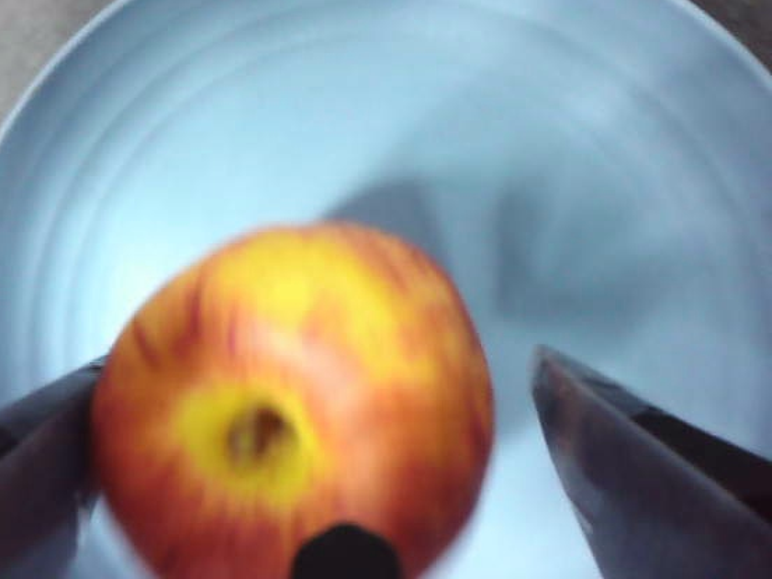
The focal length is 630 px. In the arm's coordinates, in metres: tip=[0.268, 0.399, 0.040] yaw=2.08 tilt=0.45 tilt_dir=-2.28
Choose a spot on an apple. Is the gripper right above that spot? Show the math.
Apple: pixel (292, 418)
Spot straight below the gripper: (335, 363)
Gap right in the image: about 0.002 m
Gap up in the image: about -0.001 m
Image right, in the arm's axes = (cos(yaw), sin(yaw)) = (cos(2.08), sin(2.08)) = (-0.487, 0.873)
Image up, in the arm's axes = (-sin(yaw), cos(yaw)) = (-0.873, -0.487)
Move = gap right * image right + gap up * image up = 0.002 * (-0.487, 0.873) + (-0.001) * (-0.873, -0.487) = (0.000, 0.002) m
Goal = tip + move = (0.268, 0.399) + (0.000, 0.002) = (0.268, 0.401) m
Distance to move = sqrt(0.000^2 + 0.002^2) = 0.002 m
Lined up (within 0.02 m)? 0.002 < 0.02, so yes
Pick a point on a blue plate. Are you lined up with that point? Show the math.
Blue plate: pixel (298, 76)
Spot straight below the gripper: (335, 363)
Gap right in the image: about -0.012 m
Gap up in the image: about 0.066 m
Image right, in the arm's axes = (cos(yaw), sin(yaw)) = (cos(2.08), sin(2.08)) = (-0.487, 0.873)
Image up, in the arm's axes = (-sin(yaw), cos(yaw)) = (-0.873, -0.487)
Move = gap right * image right + gap up * image up = -0.012 * (-0.487, 0.873) + 0.066 * (-0.873, -0.487) = (-0.052, -0.043) m
Goal = tip + move = (0.268, 0.399) + (-0.052, -0.043) = (0.216, 0.356) m
Distance to move = sqrt((-0.052)^2 + (-0.043)^2) = 0.067 m
Lined up (within 0.02 m)? 0.067 >= 0.02, so no
